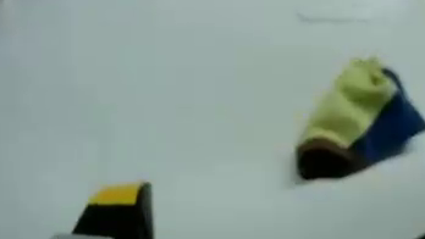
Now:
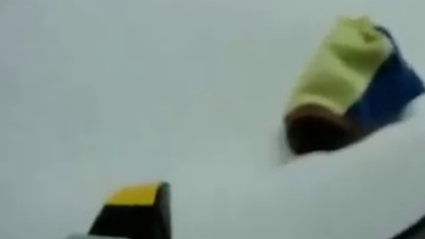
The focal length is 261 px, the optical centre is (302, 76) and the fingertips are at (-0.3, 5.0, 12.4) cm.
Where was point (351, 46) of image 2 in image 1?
[359, 88]
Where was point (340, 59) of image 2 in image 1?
[348, 98]
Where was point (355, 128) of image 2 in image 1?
[360, 160]
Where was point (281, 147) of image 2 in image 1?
[292, 172]
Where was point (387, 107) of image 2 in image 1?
[390, 143]
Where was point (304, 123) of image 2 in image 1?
[313, 154]
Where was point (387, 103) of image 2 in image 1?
[390, 139]
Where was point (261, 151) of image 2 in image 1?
[271, 175]
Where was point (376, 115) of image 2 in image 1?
[379, 149]
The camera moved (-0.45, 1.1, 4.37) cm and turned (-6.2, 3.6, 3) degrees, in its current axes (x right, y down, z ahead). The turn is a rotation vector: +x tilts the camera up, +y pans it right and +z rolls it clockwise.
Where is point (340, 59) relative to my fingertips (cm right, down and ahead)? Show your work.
In image 1: (348, 98)
Lens distortion: small
Without the rotation = (348, 98) rotated by (6.2, -3.6, -3) degrees = (331, 68)
Disparity in x = 331 - 340 = -9 px, too small to triangulate
Estimated depth ≈ 34.9 cm
Right of the camera = (x - centre x) · depth / focal length = (340 - 302) · 34.9 / 261 = 5.1 cm
Down from the camera = (y - centre y) · depth / focal length = (59 - 76) · 34.9 / 261 = -2.3 cm
Offset = (right, down, depth) - fingertips = (5.1, -2.3, 34.9) - (-0.3, 5.0, 12.4) = (5.4, -7.3, 22.5) cm
Would closing now pinch that exact spot? no
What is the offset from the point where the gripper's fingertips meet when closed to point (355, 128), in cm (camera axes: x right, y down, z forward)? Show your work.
In image 1: (360, 160)
Lens distortion: too large to triangulate
Estimated depth ≈ 32.5 cm
Right of the camera ≈ 6.9 cm
Down from the camera ≈ 6.7 cm
Offset = (right, down, depth) - fingertips = (6.9, 6.7, 32.5) - (-0.3, 5.0, 12.4) = (7.2, 1.7, 20.1) cm
Would closing now pinch that exact spot? no
